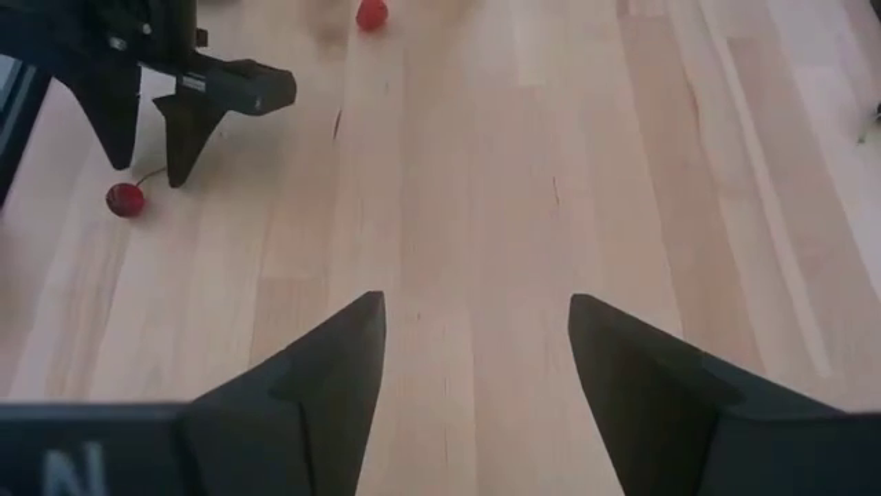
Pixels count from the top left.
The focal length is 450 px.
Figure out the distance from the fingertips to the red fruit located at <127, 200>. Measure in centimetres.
~30.1 centimeters
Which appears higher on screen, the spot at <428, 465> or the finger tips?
the finger tips
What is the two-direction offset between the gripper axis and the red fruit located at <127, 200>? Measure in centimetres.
22.4 centimeters left and 2.1 centimeters down
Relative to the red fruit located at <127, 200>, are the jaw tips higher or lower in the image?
lower
